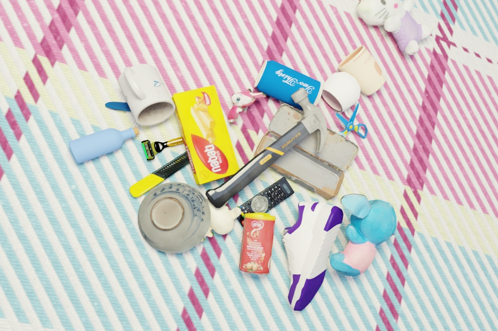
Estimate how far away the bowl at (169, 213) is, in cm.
93.5
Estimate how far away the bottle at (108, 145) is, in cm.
94.5
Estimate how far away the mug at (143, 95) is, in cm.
94.3
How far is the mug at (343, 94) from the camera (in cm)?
112.9
